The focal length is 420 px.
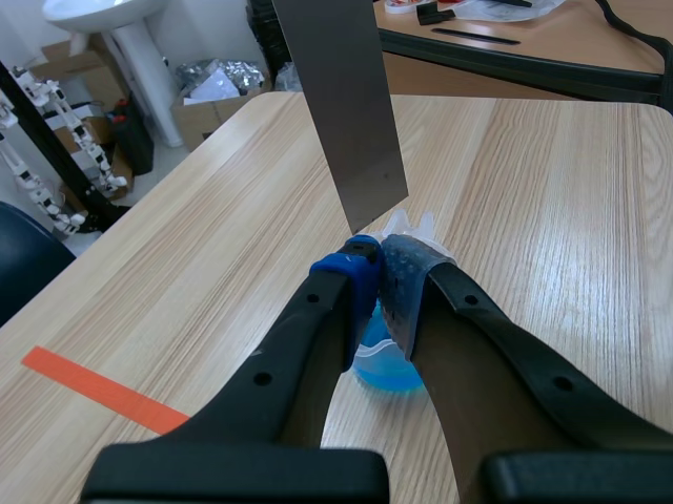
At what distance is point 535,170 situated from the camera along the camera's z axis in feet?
1.50

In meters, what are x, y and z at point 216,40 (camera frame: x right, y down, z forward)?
(-0.722, -1.278, 2.386)

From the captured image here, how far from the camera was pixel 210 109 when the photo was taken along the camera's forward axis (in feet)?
7.19

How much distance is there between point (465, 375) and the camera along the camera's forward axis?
88 millimetres

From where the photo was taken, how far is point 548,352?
7.5cm

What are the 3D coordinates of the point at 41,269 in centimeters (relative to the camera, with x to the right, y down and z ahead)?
(-39.5, 1.3, 54.2)

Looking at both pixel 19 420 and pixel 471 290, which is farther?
pixel 19 420

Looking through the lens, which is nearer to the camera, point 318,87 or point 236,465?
point 236,465

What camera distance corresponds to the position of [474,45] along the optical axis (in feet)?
2.33

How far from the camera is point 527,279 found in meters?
0.35

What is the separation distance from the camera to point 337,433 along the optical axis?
0.29 metres

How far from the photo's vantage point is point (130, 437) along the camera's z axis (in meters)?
0.31

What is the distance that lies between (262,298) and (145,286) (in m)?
0.14

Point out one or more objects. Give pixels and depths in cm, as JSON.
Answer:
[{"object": "plate", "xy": [343, 104], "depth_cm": 18.1}]

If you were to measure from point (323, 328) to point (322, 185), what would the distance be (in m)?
0.43

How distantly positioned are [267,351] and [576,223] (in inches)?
15.64

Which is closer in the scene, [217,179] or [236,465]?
[236,465]

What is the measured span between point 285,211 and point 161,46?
7.895 ft
